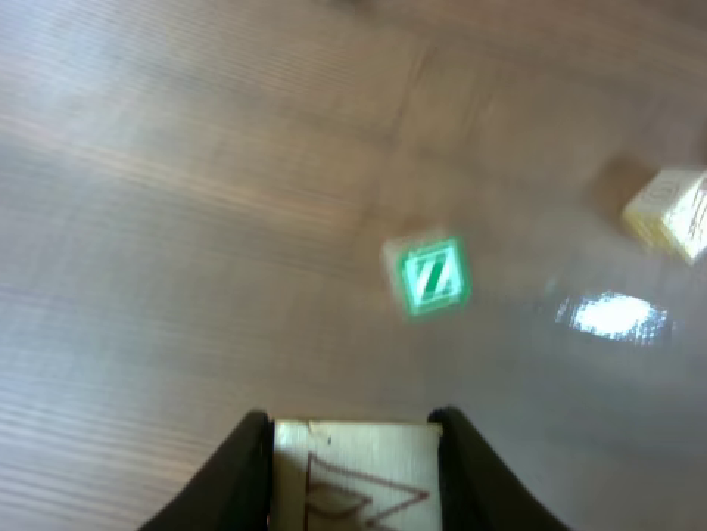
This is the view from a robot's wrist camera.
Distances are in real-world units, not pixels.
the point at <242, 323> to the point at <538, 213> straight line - 160 mm
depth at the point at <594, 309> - 260 mm
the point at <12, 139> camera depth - 209 mm
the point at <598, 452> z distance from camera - 281 mm
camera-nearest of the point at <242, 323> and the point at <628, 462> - the point at <242, 323>
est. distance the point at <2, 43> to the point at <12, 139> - 39 mm
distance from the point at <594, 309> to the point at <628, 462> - 105 mm
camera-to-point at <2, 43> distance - 201 mm
